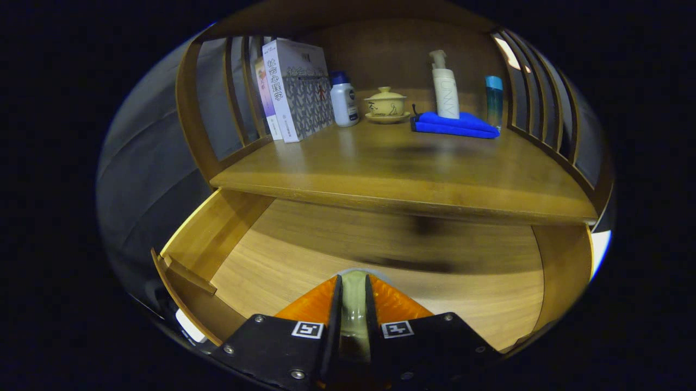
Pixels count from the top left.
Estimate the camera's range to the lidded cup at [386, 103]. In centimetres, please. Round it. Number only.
26
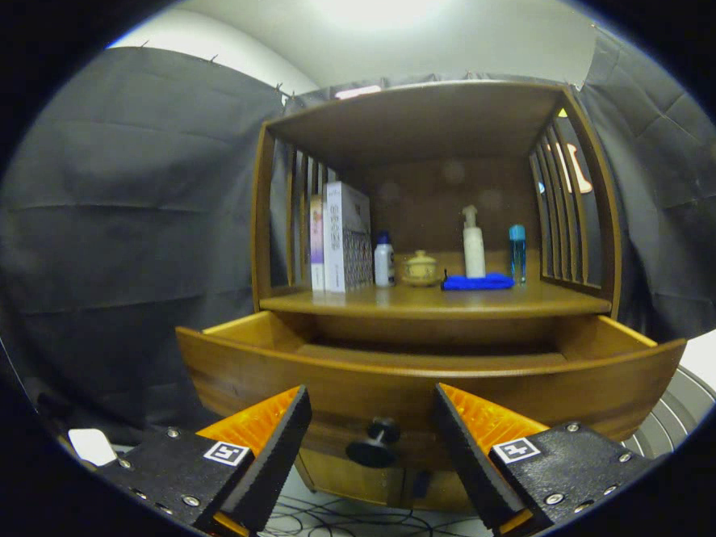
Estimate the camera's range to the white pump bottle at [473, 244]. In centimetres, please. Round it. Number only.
54
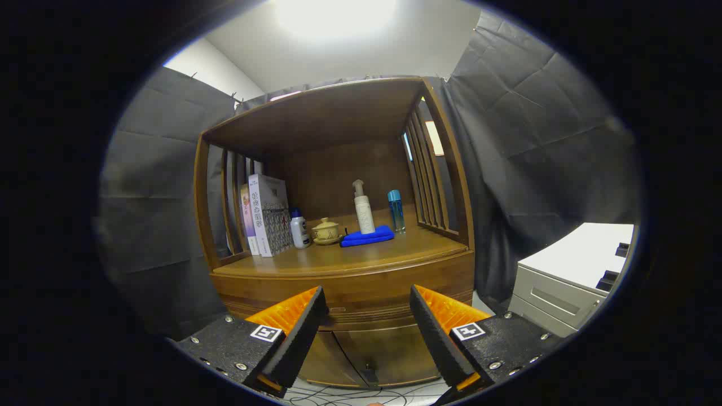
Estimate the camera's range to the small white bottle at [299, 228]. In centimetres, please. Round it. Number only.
51
